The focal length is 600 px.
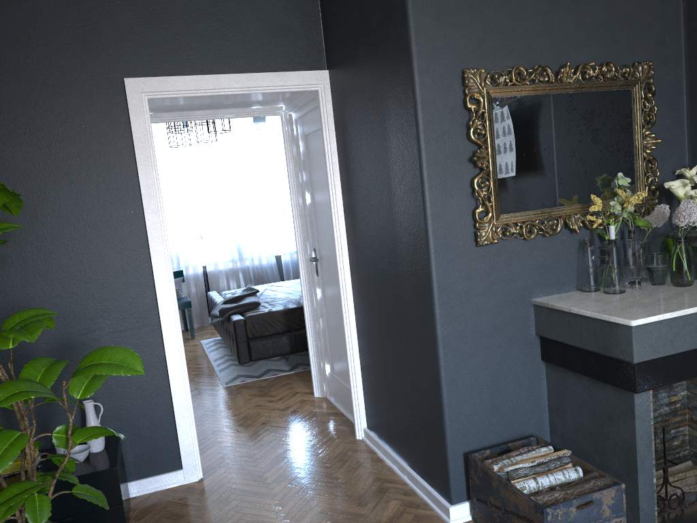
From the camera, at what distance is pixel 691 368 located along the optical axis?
242cm

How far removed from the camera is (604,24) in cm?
284

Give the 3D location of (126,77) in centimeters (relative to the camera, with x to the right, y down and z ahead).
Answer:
(-118, -103, 322)

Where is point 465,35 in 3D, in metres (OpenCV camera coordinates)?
(0.51, -1.02, 2.61)

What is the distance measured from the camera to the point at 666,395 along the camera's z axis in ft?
10.2

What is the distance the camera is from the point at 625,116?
2898mm

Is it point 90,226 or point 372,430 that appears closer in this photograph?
point 90,226

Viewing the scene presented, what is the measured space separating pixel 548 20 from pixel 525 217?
0.90 metres

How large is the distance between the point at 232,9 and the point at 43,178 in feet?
4.51

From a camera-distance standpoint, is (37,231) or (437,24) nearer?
(437,24)

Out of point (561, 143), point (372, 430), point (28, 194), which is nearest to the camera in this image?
point (561, 143)

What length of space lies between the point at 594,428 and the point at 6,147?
10.3 feet

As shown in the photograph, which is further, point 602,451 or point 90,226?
point 90,226

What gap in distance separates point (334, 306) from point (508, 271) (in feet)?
5.51

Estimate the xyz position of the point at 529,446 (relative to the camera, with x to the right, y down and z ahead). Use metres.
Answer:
(0.81, 0.79, 2.71)

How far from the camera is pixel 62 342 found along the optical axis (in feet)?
10.6

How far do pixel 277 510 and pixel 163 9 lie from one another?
2.71 metres

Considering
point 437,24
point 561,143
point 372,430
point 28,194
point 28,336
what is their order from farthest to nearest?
point 372,430, point 28,194, point 561,143, point 437,24, point 28,336

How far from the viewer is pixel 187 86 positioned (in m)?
3.29

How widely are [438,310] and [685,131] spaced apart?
162cm

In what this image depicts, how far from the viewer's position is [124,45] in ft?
10.5

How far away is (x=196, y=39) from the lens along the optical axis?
10.9 ft

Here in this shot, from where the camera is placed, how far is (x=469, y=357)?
2.75 m
